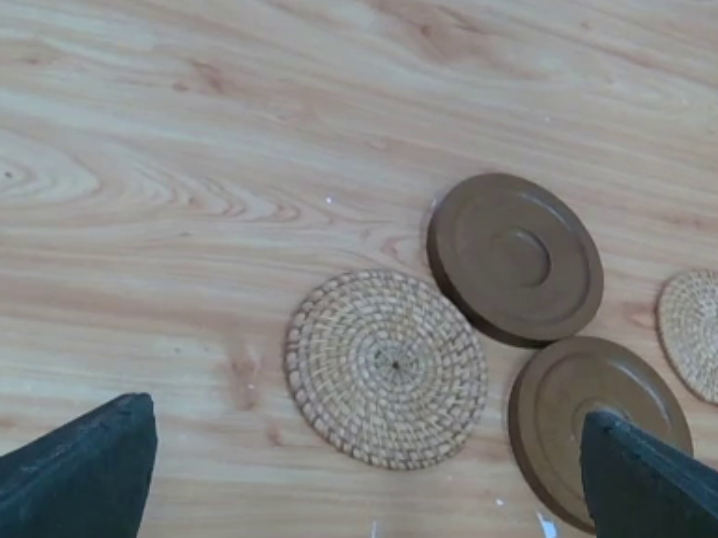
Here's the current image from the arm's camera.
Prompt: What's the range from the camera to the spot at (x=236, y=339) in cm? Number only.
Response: 35.0

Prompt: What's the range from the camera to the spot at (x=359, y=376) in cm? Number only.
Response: 35.9

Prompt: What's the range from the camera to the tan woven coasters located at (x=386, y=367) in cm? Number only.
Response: 36.6

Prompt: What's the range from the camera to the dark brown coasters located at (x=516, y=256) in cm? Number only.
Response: 42.2

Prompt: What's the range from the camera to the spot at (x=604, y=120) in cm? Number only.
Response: 52.0

